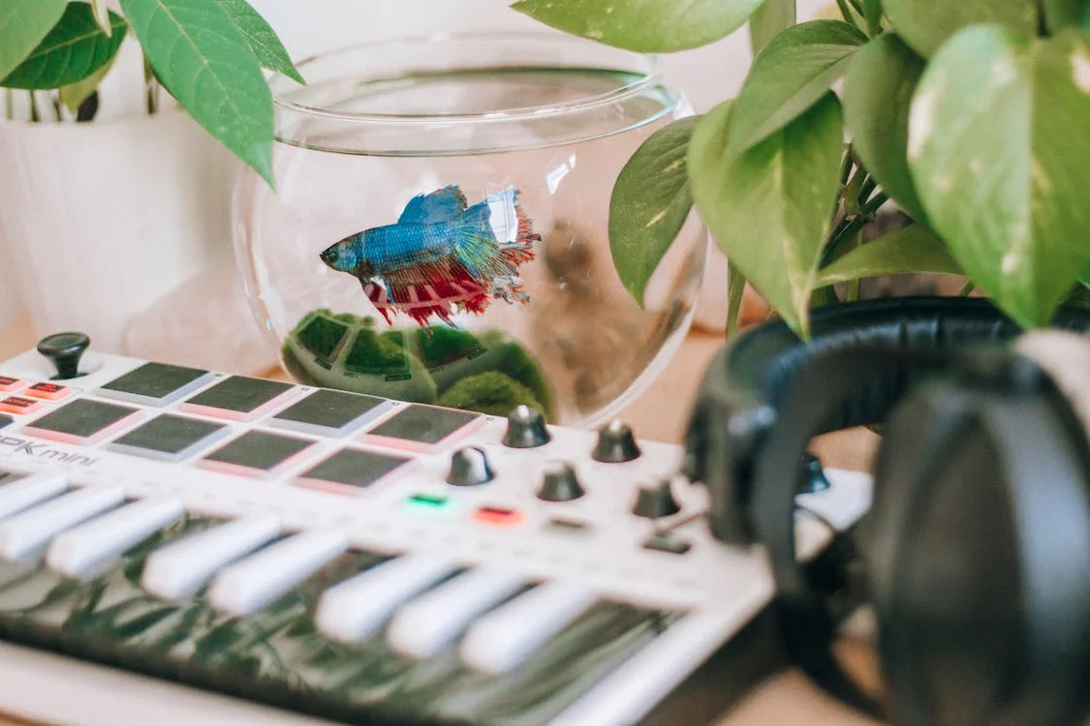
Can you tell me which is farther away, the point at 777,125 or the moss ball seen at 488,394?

I think the moss ball seen at 488,394.

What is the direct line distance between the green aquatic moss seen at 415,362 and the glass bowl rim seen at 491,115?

Straight line: 0.091 meters.

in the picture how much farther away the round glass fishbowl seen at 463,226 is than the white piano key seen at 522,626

Approximately 0.143 meters.

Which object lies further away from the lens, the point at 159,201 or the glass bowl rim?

I think the point at 159,201.

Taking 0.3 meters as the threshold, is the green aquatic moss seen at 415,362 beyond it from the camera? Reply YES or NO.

YES

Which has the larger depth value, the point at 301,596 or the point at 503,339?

I think the point at 503,339.

